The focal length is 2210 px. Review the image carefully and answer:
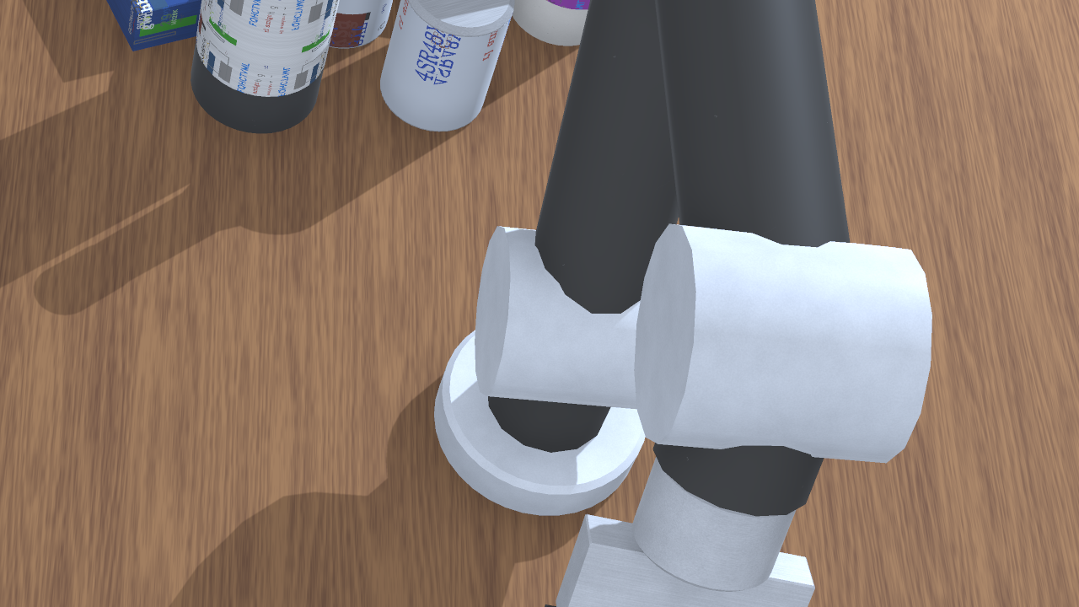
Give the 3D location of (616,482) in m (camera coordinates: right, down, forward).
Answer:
(0.048, 0.112, 1.386)

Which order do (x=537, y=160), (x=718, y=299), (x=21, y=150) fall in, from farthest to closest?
(x=537, y=160), (x=21, y=150), (x=718, y=299)

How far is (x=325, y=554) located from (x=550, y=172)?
0.897 feet

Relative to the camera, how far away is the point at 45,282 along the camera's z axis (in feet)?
4.58

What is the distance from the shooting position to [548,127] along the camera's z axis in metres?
1.56

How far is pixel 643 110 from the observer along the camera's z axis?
1193 millimetres

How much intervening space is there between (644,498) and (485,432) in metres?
0.32

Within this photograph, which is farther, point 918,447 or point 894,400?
point 918,447

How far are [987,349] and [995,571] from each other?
176 mm

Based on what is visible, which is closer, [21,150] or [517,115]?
[21,150]

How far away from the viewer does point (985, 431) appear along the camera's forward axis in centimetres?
149.9

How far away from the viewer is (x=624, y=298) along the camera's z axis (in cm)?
126.6

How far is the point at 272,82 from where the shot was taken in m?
1.46

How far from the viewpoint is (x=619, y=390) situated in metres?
1.29

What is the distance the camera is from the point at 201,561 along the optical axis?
4.309ft

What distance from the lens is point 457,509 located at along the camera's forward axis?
1.37 meters

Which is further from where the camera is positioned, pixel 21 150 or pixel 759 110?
pixel 21 150

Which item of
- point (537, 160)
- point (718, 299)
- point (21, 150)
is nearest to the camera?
point (718, 299)

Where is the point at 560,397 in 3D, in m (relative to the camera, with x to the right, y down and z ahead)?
(0.013, 0.055, 1.299)

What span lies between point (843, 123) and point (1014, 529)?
0.34m

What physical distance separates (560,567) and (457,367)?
0.14 meters

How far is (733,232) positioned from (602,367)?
29.0cm

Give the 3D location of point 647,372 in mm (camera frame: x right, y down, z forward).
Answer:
(51, 32, 1031)
